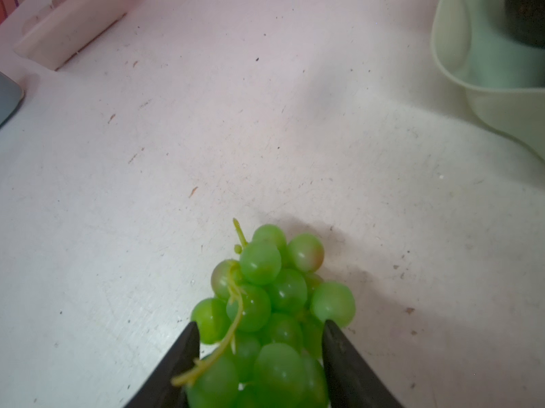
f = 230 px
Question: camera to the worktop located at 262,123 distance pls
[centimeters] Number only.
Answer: 17.5

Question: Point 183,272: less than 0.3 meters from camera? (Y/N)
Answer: Y.

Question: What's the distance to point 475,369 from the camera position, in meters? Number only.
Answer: 0.110

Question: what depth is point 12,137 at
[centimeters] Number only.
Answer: 22.6

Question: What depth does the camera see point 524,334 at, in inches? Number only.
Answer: 4.4

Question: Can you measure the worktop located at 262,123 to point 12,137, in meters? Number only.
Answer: 0.273

